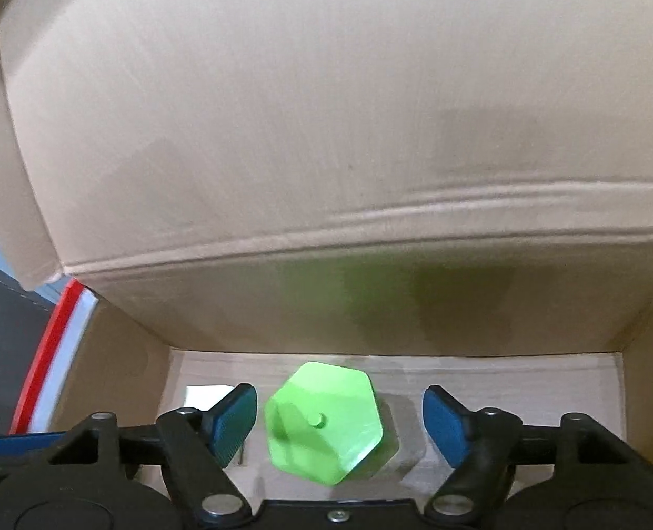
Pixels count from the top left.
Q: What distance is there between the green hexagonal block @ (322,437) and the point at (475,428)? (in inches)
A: Best guess: 3.1 in.
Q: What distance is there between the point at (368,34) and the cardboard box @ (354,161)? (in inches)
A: Best guess: 1.4 in.
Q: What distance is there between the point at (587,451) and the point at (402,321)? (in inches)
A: Best guess: 3.8 in.
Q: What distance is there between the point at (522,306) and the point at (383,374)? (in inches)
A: Best guess: 3.5 in.
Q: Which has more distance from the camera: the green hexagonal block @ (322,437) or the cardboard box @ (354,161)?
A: The green hexagonal block lies farther out.
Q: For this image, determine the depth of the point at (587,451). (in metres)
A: Around 0.068 m.
